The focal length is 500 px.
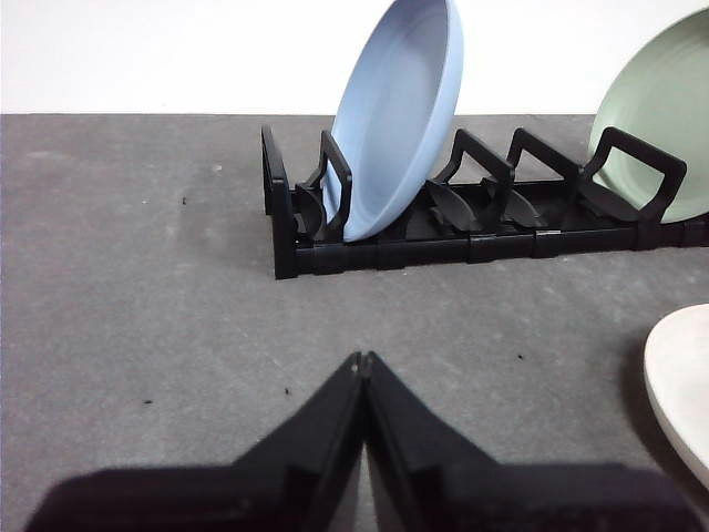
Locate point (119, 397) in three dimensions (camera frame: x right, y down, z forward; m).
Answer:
(-0.131, 0.070, 0.272)

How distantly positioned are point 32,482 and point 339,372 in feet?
0.644

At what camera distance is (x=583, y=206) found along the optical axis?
1.610ft

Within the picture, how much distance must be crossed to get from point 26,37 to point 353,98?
460 millimetres

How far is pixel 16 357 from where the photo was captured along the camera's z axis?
0.955 ft

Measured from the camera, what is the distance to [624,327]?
351mm

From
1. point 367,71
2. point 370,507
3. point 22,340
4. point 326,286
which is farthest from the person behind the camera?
point 367,71

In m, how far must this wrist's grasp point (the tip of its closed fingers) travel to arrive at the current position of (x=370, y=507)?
0.132

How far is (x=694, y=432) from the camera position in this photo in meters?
0.267

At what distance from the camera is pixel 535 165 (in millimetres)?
613

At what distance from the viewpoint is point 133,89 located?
676 millimetres

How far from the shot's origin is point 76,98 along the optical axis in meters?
0.667

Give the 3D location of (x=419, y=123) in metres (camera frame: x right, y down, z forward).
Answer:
(0.040, -0.102, 0.360)

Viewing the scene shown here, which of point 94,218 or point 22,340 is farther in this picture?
point 94,218

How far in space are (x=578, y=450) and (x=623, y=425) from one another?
3.6cm

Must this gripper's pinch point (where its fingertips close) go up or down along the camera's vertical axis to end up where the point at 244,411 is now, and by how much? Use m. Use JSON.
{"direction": "down", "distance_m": 0.048}

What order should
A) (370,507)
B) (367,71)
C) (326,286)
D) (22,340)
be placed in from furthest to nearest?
(367,71), (326,286), (22,340), (370,507)

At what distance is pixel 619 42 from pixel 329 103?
17.75 inches

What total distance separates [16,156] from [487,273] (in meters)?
0.502

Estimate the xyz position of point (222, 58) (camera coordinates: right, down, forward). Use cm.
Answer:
(-18.8, -27.9, 67.6)

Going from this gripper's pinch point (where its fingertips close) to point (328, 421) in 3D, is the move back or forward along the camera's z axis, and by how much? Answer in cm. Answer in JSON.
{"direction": "back", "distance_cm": 3.1}

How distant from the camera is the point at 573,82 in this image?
0.789 m

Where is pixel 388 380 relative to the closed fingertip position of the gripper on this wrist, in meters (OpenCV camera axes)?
(0.005, -0.005, -0.013)

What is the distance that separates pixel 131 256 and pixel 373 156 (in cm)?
20.9

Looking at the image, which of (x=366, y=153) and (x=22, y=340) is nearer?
(x=22, y=340)

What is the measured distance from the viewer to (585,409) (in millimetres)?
285
